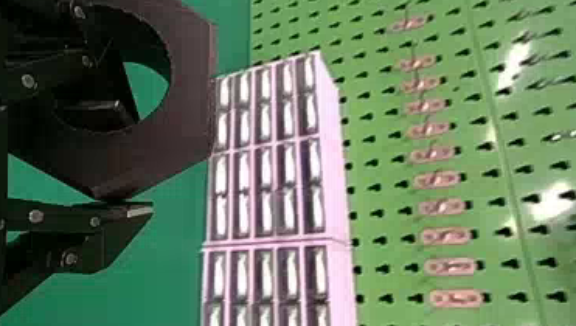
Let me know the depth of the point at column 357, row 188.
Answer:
65.4 centimeters.
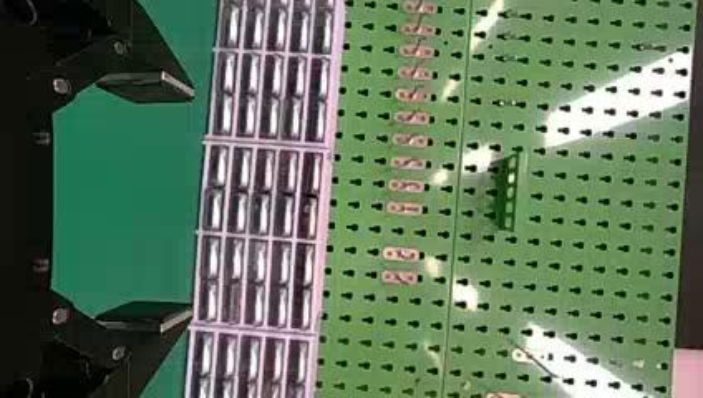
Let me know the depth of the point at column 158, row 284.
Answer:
52.6 centimeters.
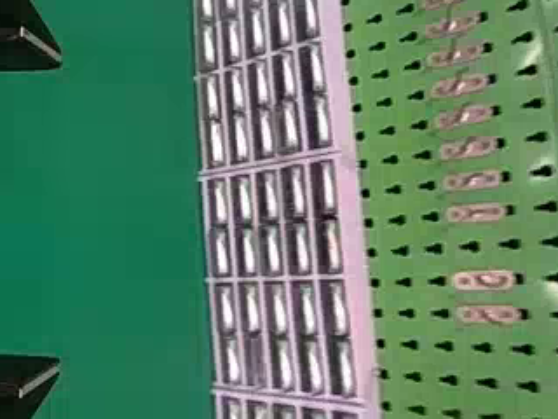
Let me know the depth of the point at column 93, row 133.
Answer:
41.0 centimeters.
